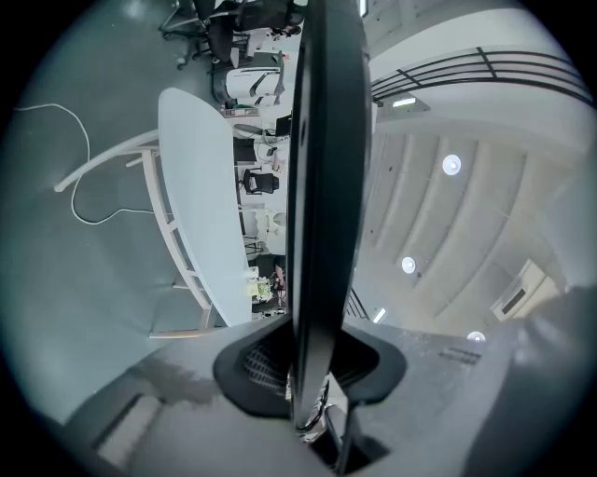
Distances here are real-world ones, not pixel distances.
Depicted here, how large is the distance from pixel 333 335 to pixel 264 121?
3625 millimetres

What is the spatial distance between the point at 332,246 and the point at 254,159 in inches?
96.48

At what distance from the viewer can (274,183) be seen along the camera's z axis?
3.184 meters

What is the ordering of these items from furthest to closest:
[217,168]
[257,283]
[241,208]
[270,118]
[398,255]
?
[398,255], [241,208], [270,118], [257,283], [217,168]

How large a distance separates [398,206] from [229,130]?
631.7 centimetres

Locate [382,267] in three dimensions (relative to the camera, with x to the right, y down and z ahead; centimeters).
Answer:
(375.0, 122.6, 596.7)

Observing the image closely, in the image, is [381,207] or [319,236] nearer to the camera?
[319,236]

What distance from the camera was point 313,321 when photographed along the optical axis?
7.1cm

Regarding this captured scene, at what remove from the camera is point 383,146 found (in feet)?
16.411

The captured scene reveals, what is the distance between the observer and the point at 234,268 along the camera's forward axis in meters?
0.672

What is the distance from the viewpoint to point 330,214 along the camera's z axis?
0.060 meters

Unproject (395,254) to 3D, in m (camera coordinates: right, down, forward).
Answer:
(4.036, 0.571, 5.397)

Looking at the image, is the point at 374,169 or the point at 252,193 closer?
the point at 252,193

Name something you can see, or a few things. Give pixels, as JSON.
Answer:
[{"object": "keyboard", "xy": [326, 185]}]

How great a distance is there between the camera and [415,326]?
4.149 meters

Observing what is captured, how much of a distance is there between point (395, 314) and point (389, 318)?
1.414ft

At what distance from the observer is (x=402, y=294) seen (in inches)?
192.94

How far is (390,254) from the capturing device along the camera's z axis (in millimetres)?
5664
